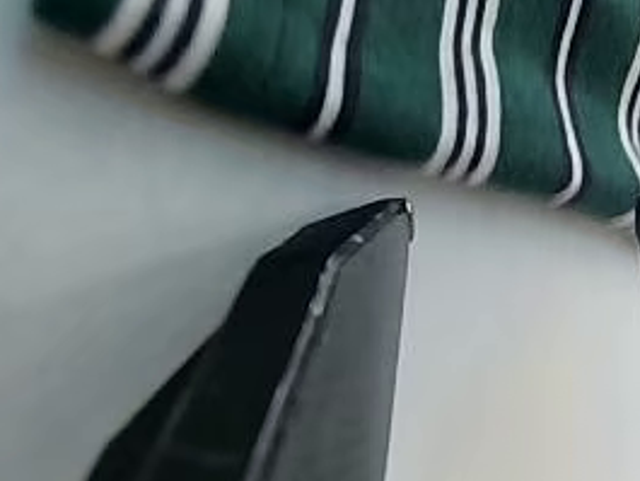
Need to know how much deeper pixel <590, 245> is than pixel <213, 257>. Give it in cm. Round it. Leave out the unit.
2
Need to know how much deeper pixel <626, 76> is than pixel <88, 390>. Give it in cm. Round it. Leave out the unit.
3
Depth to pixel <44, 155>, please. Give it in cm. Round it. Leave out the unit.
9
